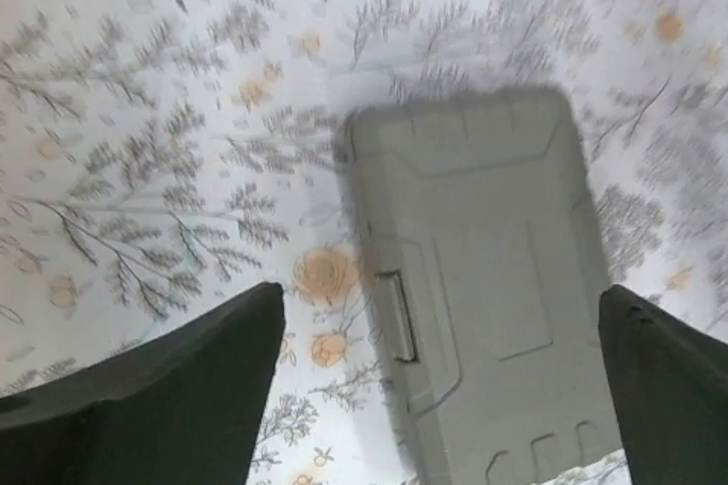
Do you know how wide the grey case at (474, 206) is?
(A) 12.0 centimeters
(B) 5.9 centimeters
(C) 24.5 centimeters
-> (A) 12.0 centimeters
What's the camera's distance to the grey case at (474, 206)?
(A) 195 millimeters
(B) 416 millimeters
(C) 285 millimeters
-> (C) 285 millimeters
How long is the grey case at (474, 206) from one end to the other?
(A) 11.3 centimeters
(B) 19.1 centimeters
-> (B) 19.1 centimeters
